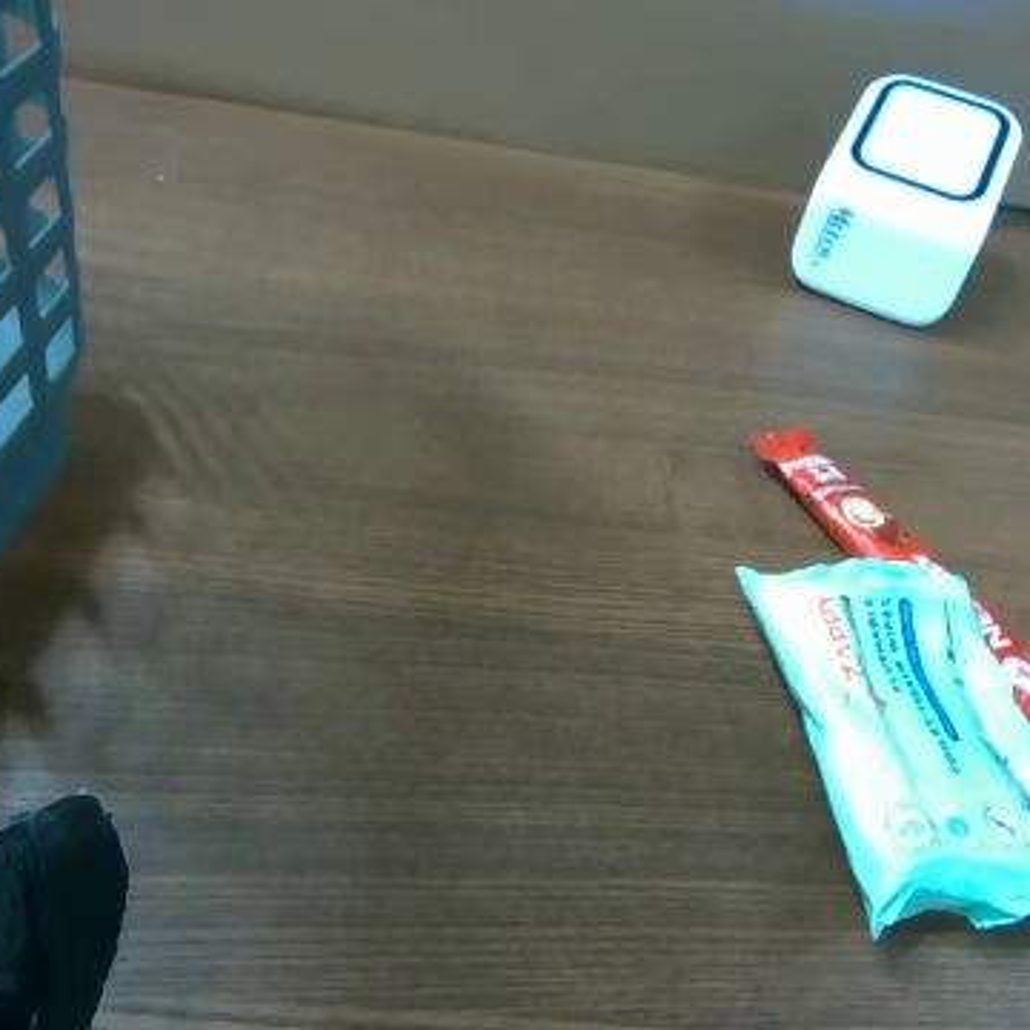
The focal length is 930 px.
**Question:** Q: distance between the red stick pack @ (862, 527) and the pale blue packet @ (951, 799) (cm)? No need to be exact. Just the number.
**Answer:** 12

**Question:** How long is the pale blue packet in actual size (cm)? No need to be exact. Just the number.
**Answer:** 12

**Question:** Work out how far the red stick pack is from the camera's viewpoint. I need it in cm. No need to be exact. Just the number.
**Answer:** 35

